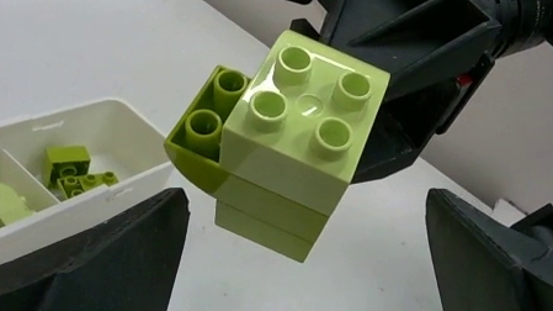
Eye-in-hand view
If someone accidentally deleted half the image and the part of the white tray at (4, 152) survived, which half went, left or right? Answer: Right
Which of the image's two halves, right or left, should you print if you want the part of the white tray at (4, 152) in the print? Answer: Left
